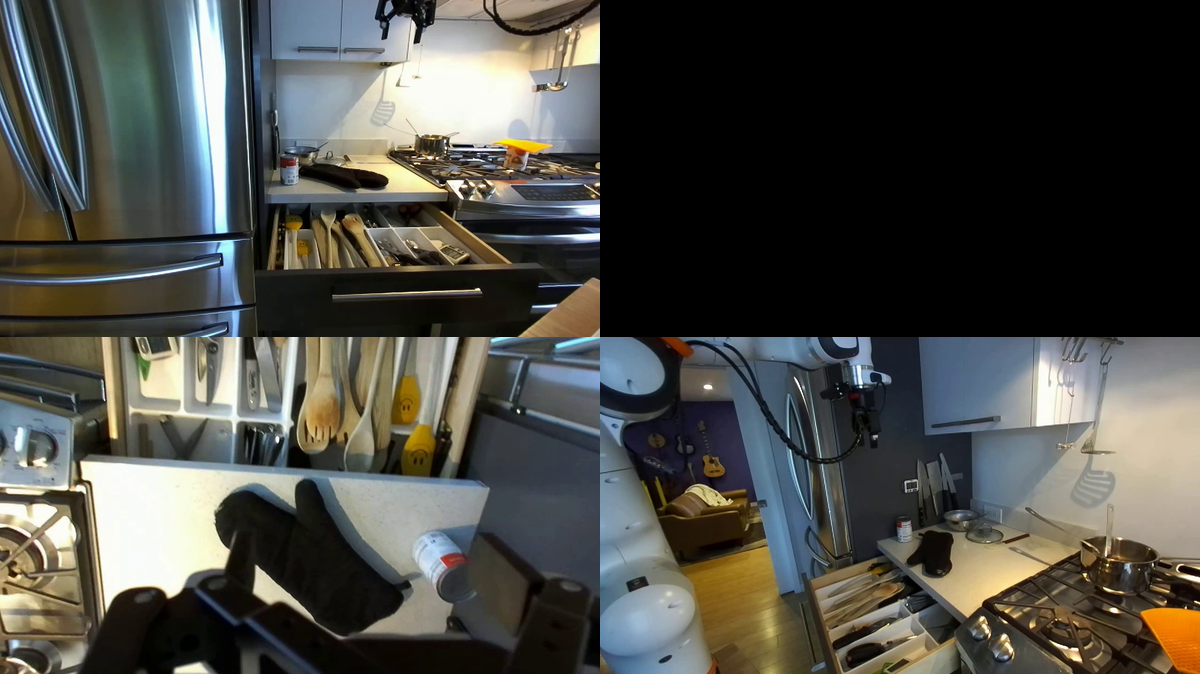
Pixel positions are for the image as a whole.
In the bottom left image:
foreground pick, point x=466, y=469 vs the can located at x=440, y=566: The can located at x=440, y=566.
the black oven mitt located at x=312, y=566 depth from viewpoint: 26.2 inches.
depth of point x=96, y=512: 24.6 inches.
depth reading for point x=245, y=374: 28.0 inches.
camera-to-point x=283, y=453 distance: 29.1 inches.
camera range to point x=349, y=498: 26.8 inches.
